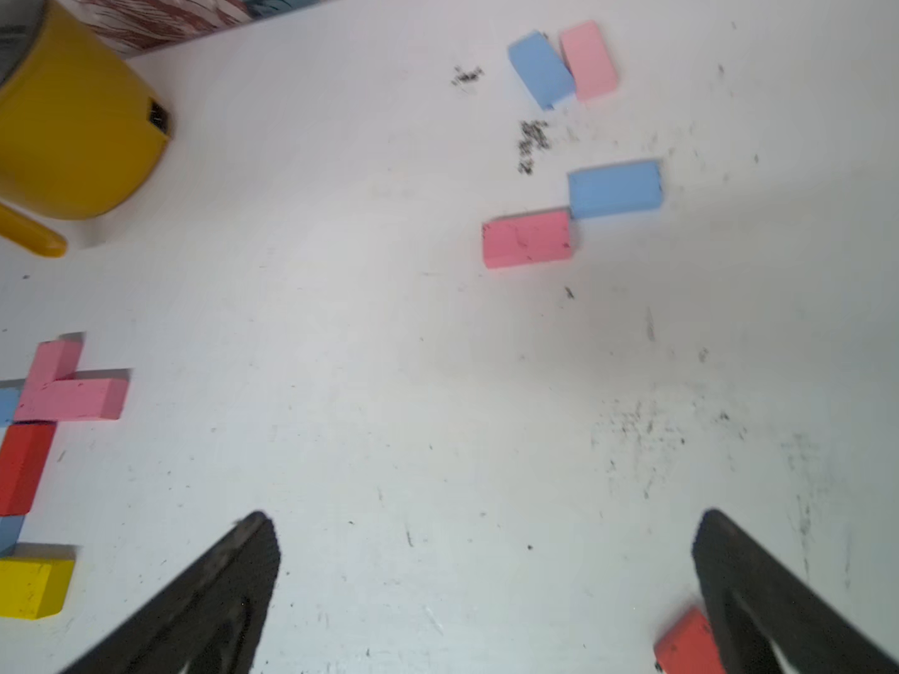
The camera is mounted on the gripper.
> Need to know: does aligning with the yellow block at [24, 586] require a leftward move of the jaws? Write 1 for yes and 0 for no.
1
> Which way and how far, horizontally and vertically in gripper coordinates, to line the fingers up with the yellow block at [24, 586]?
31.1 centimeters left, then 20.5 centimeters down
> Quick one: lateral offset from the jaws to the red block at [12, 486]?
35.4 centimeters left
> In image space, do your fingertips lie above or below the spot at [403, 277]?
below
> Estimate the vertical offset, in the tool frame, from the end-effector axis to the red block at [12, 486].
17.4 centimeters down
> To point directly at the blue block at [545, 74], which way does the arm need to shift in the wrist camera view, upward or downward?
up
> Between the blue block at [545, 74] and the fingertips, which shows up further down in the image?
the fingertips
